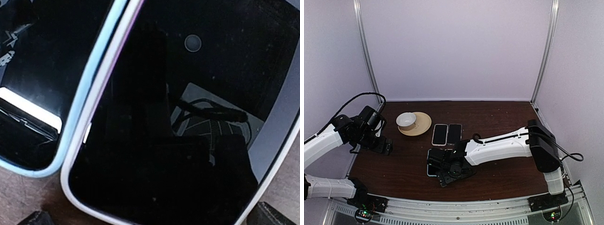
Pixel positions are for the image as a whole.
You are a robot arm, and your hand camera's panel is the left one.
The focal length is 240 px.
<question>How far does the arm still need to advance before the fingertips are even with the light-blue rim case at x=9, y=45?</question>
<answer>11 mm</answer>
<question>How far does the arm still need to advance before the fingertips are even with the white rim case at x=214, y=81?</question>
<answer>17 mm</answer>
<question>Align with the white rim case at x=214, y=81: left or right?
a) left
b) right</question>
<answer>b</answer>
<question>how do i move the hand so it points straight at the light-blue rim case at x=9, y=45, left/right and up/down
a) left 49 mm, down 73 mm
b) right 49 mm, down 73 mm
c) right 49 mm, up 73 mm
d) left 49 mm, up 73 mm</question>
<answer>d</answer>
